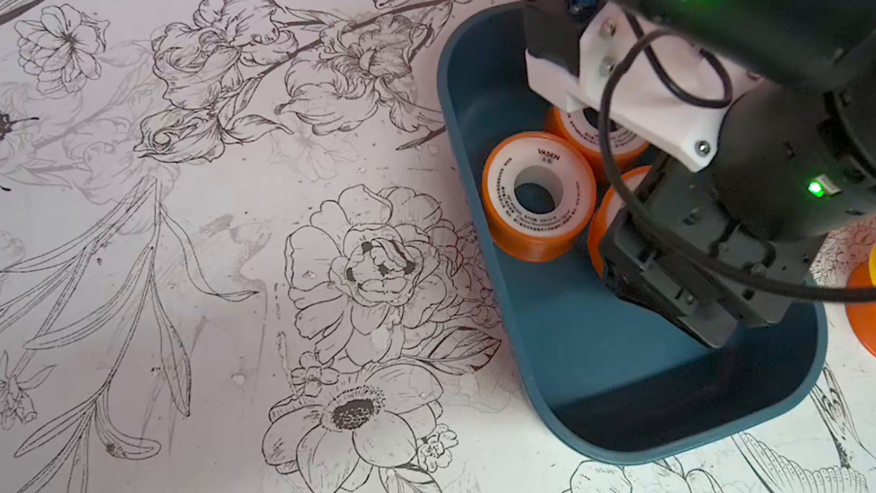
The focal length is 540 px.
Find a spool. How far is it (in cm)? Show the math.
Pixel: (532, 162)
Endpoints: (526, 133), (553, 258)
Apparent size = sqrt((553 - 526)**2 + (258 - 133)**2) = 128 px
Actual size ~ 7.5 cm
Distance from the camera = focal length * actual size / apparent size = 540 * 7.5 / 128 = 31.6 cm
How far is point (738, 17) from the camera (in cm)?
12.1
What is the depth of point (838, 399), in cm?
33.4
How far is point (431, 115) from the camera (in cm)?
36.2
